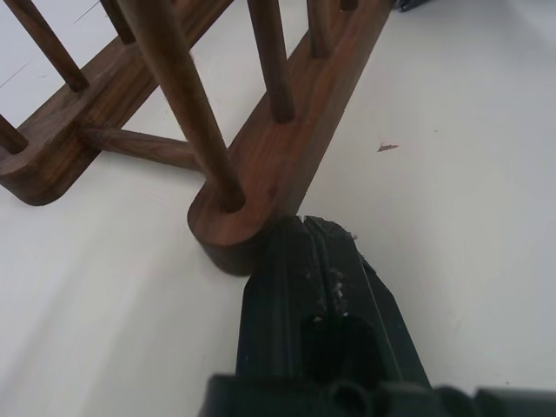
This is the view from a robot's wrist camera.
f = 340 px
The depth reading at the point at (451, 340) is 89 millimeters.
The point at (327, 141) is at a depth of 134 millimeters.
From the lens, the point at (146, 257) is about 118 millimeters away.
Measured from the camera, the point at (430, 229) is 109 millimeters away.
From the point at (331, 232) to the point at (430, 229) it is 46 millimeters.
